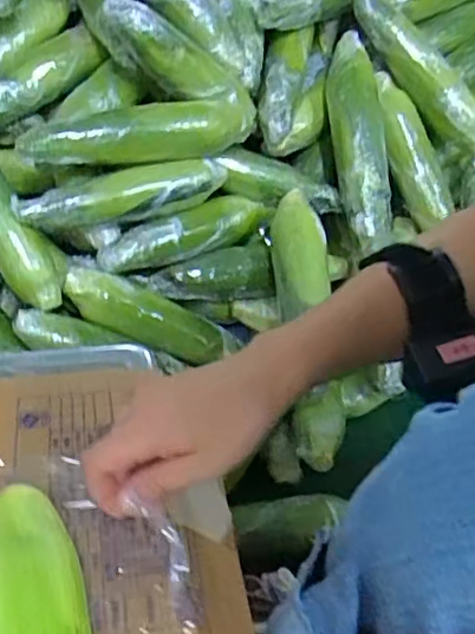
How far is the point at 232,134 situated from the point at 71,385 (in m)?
0.373

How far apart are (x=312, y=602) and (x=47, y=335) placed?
1.318ft

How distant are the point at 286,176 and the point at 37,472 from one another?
0.480 m

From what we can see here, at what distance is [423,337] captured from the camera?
1.384 feet

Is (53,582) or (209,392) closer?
(53,582)

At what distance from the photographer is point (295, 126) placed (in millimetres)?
805

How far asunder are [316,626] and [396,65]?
65.7 cm

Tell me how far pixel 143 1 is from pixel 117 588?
1.806 feet

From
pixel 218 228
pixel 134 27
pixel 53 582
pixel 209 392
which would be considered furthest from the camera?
pixel 218 228

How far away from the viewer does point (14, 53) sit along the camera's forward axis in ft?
2.368

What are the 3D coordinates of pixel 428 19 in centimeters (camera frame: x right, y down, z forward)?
(23.1, -36.4, 85.6)

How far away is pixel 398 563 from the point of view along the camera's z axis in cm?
27.3

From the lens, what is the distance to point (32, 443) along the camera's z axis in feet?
1.417

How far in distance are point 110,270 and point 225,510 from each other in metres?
0.328

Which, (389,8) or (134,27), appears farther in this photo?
(389,8)

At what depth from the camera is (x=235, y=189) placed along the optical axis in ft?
2.558

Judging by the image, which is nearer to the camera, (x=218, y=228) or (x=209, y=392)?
(x=209, y=392)

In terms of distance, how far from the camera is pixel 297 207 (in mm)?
744

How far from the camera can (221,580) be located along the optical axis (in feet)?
1.385

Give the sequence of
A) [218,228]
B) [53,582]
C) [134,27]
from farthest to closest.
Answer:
[218,228], [134,27], [53,582]

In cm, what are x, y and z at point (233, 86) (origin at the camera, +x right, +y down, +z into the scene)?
(-0.6, -25.0, 74.2)

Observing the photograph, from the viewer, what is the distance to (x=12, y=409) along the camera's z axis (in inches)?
17.67

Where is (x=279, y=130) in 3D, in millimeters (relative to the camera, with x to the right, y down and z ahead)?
(46, -212, 781)
